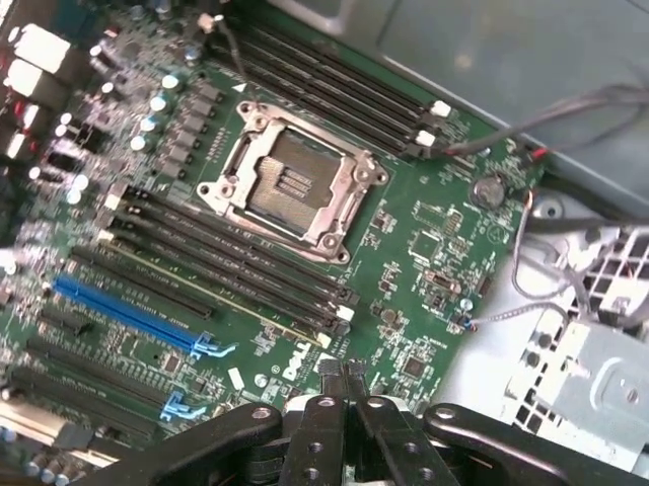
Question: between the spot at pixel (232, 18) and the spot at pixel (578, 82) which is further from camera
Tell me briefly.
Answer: The spot at pixel (232, 18), I'd say.

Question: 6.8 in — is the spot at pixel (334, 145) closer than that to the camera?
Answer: No.

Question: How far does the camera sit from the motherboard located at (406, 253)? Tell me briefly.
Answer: About 10 in from the camera.

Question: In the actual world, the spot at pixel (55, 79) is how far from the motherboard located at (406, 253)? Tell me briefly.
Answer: I get 9 in.

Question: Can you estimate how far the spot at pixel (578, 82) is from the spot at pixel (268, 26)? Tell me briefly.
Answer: Just about 7 in.

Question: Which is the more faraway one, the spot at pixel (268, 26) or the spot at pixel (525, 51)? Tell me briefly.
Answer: Looks like the spot at pixel (268, 26).

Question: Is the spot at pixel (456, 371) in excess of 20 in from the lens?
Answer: No.

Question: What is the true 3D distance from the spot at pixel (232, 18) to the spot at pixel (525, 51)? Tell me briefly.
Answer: ~7 in

